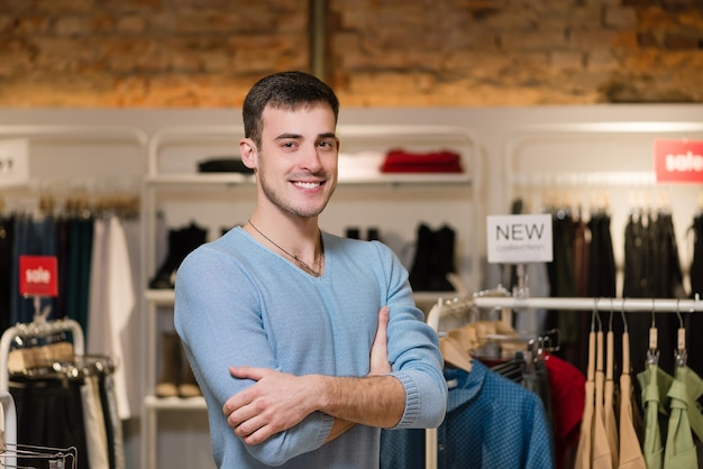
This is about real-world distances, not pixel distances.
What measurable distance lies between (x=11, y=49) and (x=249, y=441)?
173 inches

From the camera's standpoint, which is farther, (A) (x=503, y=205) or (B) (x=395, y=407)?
(A) (x=503, y=205)

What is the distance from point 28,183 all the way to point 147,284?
29.2 inches

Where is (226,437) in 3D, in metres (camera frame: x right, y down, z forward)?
(-0.24, 0.39, 2.01)

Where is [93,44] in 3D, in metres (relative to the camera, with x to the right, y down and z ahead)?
(-1.39, -1.02, 5.63)

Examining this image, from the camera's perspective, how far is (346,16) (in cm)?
556

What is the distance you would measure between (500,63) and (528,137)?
0.55 metres

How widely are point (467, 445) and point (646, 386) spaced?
52 cm

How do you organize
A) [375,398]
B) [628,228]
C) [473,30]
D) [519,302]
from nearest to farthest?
1. [375,398]
2. [519,302]
3. [628,228]
4. [473,30]

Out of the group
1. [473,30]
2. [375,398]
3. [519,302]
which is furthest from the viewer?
[473,30]

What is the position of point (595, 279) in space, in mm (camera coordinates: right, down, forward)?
(1079, 201, 4625)

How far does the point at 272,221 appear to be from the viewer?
210cm

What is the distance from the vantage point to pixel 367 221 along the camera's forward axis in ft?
17.1

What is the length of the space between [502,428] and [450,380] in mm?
187

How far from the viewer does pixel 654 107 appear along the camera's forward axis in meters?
5.05

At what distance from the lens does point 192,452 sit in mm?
5234

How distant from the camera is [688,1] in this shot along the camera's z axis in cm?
549

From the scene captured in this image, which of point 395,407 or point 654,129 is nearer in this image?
point 395,407

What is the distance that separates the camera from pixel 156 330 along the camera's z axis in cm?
514

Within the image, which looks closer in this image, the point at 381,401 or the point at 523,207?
the point at 381,401

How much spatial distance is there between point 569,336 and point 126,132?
233 centimetres

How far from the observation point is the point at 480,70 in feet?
18.1

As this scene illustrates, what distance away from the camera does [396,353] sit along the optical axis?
6.84ft
